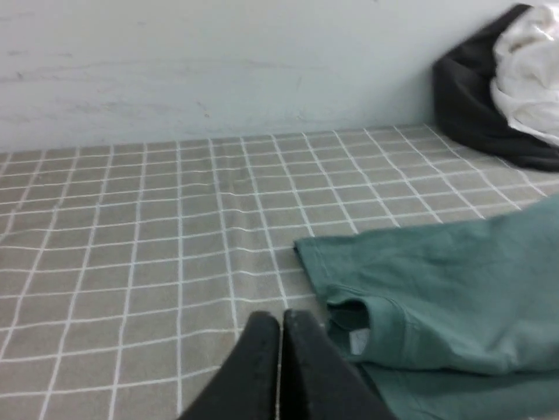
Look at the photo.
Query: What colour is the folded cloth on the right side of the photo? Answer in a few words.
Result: Dark greyish green
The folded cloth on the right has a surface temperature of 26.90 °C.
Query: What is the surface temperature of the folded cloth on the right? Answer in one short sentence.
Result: The folded cloth's surface temperature is 26.90 °C.
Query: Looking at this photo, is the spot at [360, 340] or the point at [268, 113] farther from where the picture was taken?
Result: the point at [268, 113]
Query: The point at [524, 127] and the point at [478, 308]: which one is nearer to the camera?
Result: the point at [478, 308]
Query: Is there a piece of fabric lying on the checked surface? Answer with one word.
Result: Yes
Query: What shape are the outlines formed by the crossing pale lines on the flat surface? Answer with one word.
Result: Rectangular
